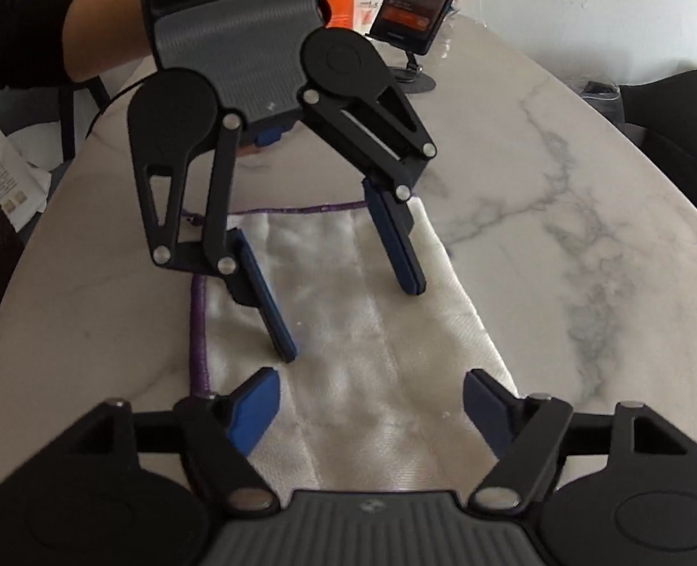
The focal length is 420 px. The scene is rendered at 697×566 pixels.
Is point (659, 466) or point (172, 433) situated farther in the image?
point (172, 433)

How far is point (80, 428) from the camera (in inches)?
2.70

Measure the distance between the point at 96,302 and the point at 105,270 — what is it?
0.095 ft

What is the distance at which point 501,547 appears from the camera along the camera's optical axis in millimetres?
44

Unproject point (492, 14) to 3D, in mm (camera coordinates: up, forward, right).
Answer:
(747, 946, 387)

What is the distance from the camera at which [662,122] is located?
917mm

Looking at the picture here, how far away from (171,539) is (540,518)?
51 mm

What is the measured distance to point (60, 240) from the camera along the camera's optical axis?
28.9 cm

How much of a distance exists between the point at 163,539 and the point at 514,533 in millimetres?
47

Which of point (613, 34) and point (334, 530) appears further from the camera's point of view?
point (613, 34)

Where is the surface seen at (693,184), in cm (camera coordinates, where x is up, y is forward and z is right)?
(26.1, 81.4, 90.9)

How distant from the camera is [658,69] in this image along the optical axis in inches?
40.87

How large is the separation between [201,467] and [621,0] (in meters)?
1.470

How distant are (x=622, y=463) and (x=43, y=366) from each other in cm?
29.5

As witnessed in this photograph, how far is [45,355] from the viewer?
0.732 feet

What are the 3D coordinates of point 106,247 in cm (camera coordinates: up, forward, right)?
(2.6, 28.6, -18.7)

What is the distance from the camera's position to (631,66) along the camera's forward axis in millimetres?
1040

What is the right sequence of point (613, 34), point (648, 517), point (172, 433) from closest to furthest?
point (648, 517) → point (172, 433) → point (613, 34)

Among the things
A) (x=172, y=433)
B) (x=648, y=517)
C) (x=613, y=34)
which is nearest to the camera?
(x=648, y=517)

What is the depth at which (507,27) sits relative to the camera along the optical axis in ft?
3.208

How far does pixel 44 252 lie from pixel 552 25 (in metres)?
1.307

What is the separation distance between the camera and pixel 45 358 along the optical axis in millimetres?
222

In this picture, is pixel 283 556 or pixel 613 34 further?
pixel 613 34
